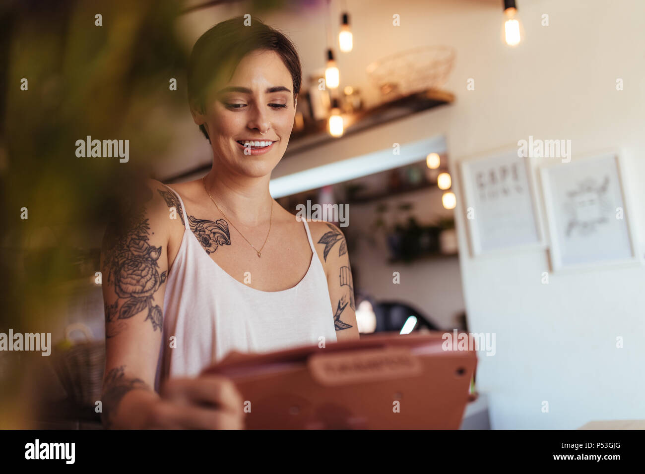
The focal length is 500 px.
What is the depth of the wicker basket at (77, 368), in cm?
156.7
